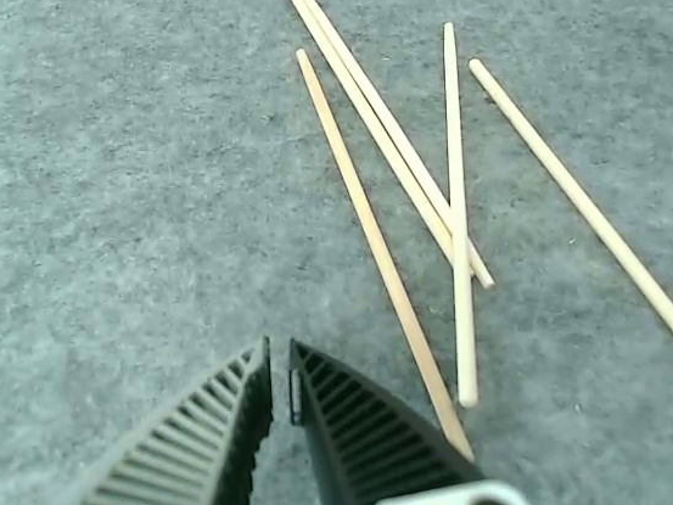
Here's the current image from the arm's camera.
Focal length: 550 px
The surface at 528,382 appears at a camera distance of 18 centimeters.
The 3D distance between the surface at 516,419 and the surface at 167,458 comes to 12 centimeters.
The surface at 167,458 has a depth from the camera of 9 centimeters.
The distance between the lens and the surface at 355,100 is 25 centimeters.
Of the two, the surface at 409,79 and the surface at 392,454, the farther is the surface at 409,79.
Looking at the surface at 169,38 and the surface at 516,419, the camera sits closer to the surface at 516,419.
